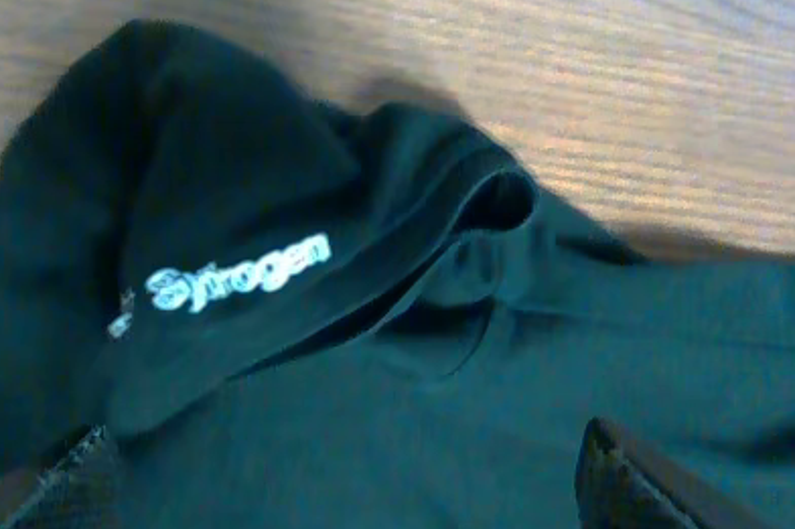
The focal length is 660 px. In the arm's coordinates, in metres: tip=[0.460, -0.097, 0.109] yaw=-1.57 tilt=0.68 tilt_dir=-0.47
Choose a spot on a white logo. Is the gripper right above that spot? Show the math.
White logo: at (177, 288)
Spot straight below the gripper: (220, 391)
Offset right in the image ≈ -0.014 m
Offset up in the image ≈ 0.026 m
Image right, in the arm's axes = (cos(yaw), sin(yaw)) = (cos(-1.57), sin(-1.57)) = (0.001, -1.000)
Image up, in the arm's axes = (-sin(yaw), cos(yaw)) = (1.000, 0.001)
Move = offset right × image right + offset up × image up = -0.014 × (0.001, -1.000) + 0.026 × (1.000, 0.001) = (0.026, 0.014) m
Goal = tip + move = (0.460, -0.097) + (0.026, 0.014) = (0.486, -0.083) m
Length of the move = √(0.026² + 0.014²) = 0.030 m
Lined up (within 0.02 m)? 0.030 ≥ 0.02, so no
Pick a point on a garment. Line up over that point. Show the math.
Garment: at (372, 343)
Spot straight below the gripper: (220, 391)
Offset right in the image ≈ 0.048 m
Offset up in the image ≈ 0.012 m
Image right, in the arm's axes = (cos(yaw), sin(yaw)) = (cos(-1.57), sin(-1.57)) = (0.001, -1.000)
Image up, in the arm's axes = (-sin(yaw), cos(yaw)) = (1.000, 0.001)
Move = offset right × image right + offset up × image up = 0.048 × (0.001, -1.000) + 0.012 × (1.000, 0.001) = (0.012, -0.048) m
Goal = tip + move = (0.460, -0.097) + (0.012, -0.048) = (0.472, -0.145) m
Length of the move = √(0.012² + (-0.048)²) = 0.049 m
Lined up to begin with (within 0.02 m)? 0.049 ≥ 0.02, so no
